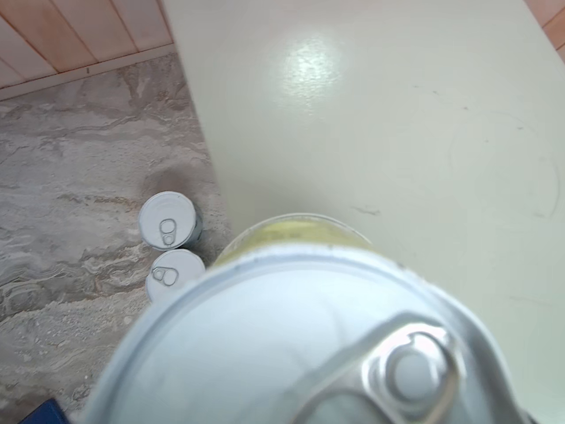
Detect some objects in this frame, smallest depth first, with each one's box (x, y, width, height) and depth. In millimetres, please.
1. small white can: [146, 249, 59, 54]; 387 mm
2. small white can: [138, 191, 65, 59]; 404 mm

